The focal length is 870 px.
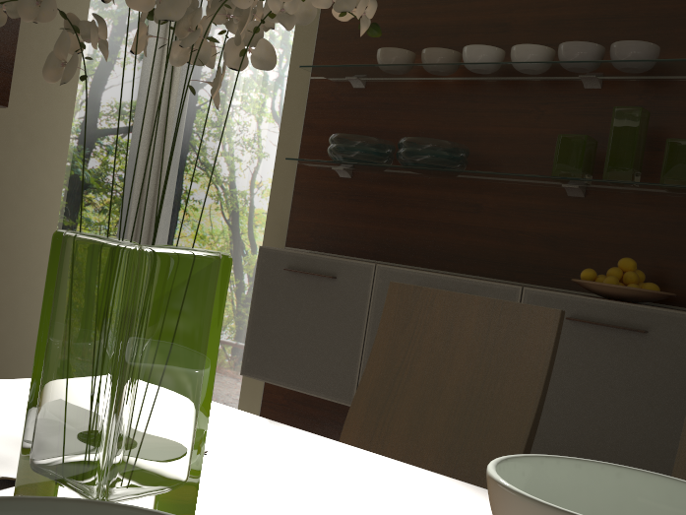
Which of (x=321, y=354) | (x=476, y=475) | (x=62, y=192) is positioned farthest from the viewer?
(x=62, y=192)

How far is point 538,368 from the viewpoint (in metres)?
1.50

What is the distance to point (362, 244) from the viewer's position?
3860 mm

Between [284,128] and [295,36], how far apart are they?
1.48 feet

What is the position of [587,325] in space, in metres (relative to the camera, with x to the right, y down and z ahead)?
(0.80, 0.22, 2.89)

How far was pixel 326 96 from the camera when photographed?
4.05m

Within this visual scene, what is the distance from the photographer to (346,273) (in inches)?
137

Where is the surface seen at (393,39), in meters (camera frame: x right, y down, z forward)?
(0.22, -0.96, 3.86)

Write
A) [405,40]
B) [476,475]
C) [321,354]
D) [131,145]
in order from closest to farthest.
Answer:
[476,475], [321,354], [405,40], [131,145]

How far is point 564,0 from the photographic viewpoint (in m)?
3.40

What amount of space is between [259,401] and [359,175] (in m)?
1.19

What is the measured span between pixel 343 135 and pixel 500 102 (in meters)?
0.64

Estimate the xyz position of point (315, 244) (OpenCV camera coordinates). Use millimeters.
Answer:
(-128, -59, 4018)

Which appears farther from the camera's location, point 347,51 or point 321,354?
point 347,51

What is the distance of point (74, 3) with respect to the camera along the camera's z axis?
4272 mm

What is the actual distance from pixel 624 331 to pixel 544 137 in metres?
0.92

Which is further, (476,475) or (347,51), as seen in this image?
(347,51)

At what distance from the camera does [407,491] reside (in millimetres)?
1035

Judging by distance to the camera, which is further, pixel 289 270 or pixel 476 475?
pixel 289 270

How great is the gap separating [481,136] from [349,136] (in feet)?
1.75

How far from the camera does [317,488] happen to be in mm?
985

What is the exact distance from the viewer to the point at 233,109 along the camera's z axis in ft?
15.2

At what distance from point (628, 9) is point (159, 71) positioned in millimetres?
2649
